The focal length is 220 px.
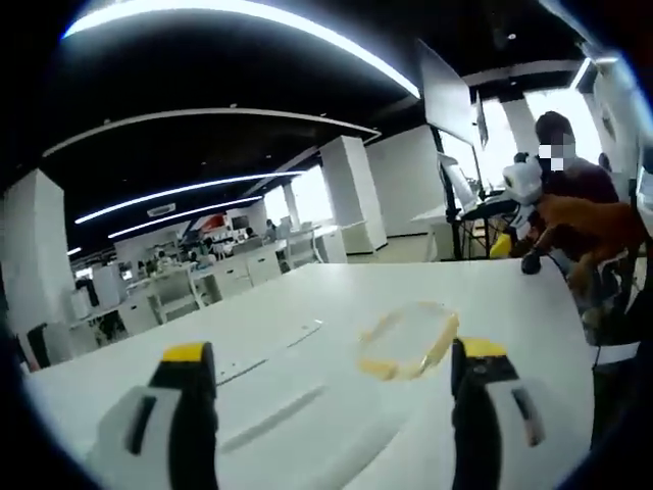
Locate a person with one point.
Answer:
[576,199]

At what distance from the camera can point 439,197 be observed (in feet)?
14.126

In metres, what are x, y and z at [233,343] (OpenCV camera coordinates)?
(-0.253, 0.258, 0.478)

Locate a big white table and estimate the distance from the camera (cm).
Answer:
[306, 296], 72.9 cm

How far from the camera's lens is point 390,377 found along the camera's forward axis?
0.272 meters

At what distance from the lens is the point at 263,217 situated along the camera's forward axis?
18.635 ft

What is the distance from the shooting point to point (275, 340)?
46.4cm

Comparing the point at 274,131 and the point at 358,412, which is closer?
the point at 358,412

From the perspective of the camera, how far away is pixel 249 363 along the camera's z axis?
0.378m

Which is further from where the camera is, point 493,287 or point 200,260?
point 200,260

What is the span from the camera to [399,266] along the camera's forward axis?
78.0 centimetres

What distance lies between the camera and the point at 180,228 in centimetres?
486.6

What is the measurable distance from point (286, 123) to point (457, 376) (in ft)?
12.962

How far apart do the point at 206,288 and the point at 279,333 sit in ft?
7.909

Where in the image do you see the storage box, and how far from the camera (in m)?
(408,340), 0.349 m

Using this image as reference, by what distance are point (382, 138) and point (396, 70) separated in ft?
9.070

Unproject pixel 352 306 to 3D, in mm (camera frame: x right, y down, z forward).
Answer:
(60, 168, 563)

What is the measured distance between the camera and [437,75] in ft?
1.819

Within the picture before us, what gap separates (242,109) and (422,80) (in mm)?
2667

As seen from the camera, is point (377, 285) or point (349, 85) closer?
point (377, 285)
